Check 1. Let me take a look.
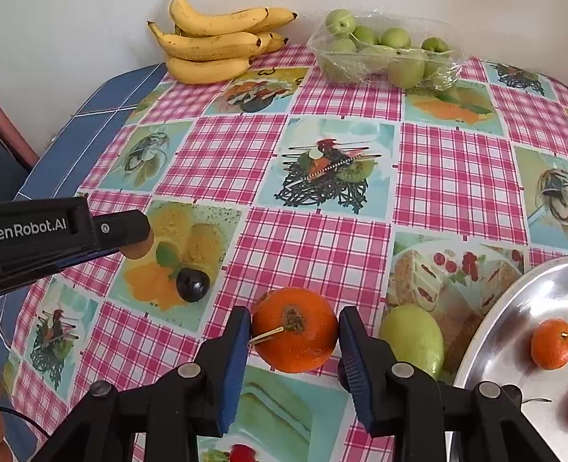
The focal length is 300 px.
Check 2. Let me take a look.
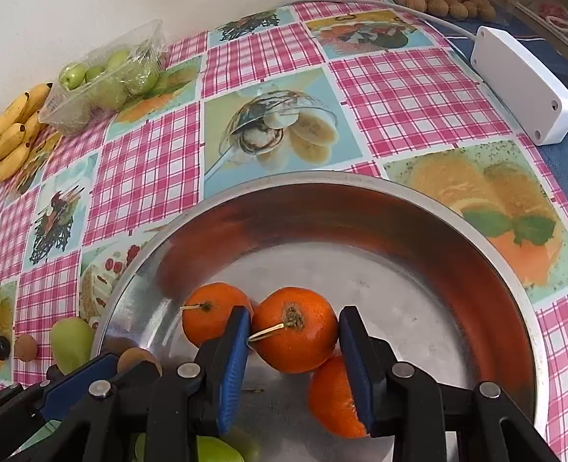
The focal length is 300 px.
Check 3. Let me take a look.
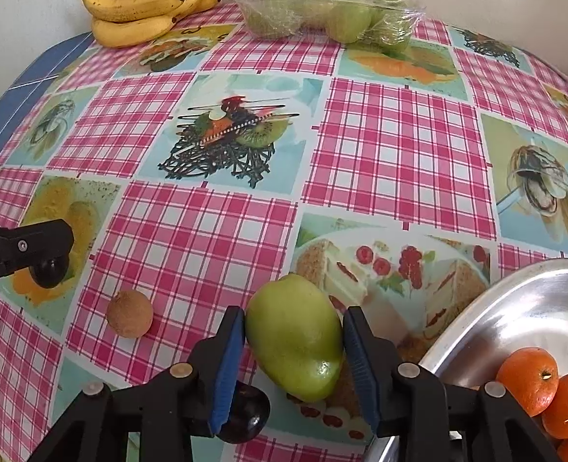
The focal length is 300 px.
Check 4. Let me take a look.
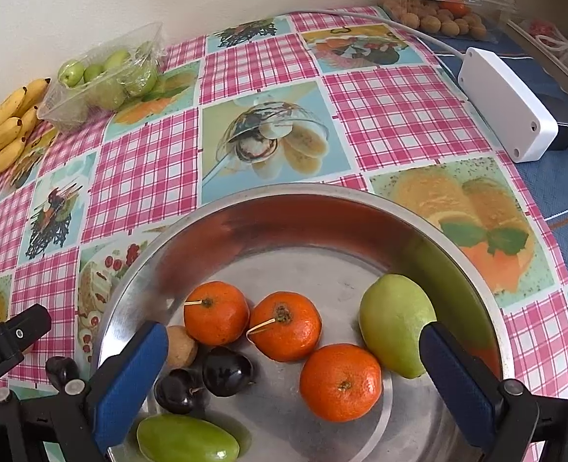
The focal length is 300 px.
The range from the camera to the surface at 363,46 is 28.0 centimetres.
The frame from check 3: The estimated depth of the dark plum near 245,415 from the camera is 10.3 centimetres.
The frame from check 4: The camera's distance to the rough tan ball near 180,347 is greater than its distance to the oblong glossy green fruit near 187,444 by 3.4 centimetres.
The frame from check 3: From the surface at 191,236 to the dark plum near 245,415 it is 10.2 centimetres.
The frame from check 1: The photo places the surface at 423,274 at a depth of 19.9 centimetres.
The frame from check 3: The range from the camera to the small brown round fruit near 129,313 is 12.8 centimetres.
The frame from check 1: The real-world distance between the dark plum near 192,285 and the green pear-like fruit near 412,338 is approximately 15.9 centimetres.
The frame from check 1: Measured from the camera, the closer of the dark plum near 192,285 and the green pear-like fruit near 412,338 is the green pear-like fruit.
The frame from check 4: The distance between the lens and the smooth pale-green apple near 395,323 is 12.6 centimetres.
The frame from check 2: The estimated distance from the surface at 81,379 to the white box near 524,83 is 34.2 centimetres.
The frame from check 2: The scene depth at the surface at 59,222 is 24.5 centimetres.
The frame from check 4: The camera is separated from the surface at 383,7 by 32.6 centimetres.
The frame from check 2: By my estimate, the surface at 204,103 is 25.5 centimetres from the camera.
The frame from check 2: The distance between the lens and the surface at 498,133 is 17.3 centimetres.
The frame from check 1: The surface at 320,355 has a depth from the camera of 11.0 centimetres.
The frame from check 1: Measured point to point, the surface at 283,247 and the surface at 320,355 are 13.3 centimetres apart.
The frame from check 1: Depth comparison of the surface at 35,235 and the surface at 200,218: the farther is the surface at 200,218.
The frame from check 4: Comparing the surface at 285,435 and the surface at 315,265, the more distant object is the surface at 315,265.
